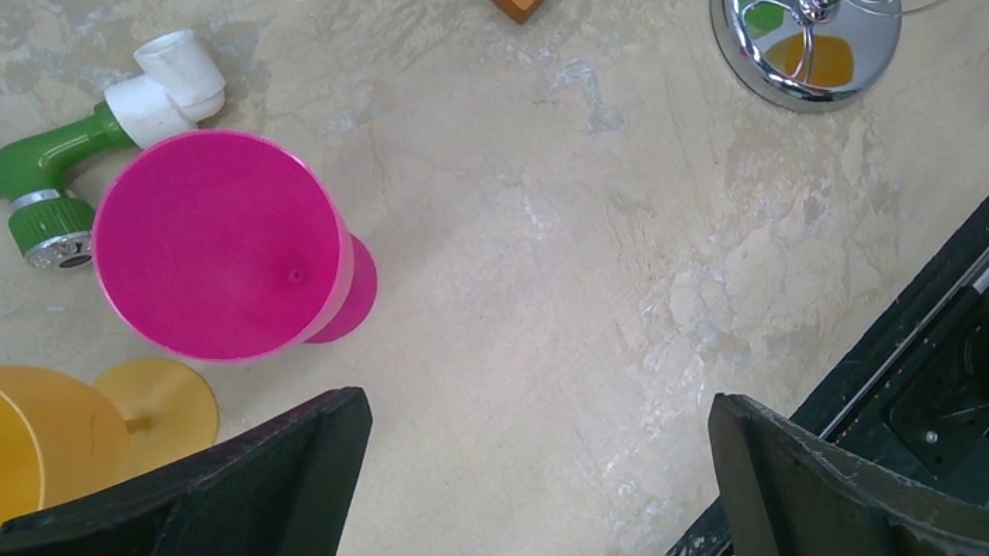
**Seen from the camera, to align the gripper with the yellow cup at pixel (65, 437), should I move the gripper right or left?**
left

**Which side of the yellow cup do I put my fingers on to slide it closer to the gripper, left or right, in the camera view?**
left

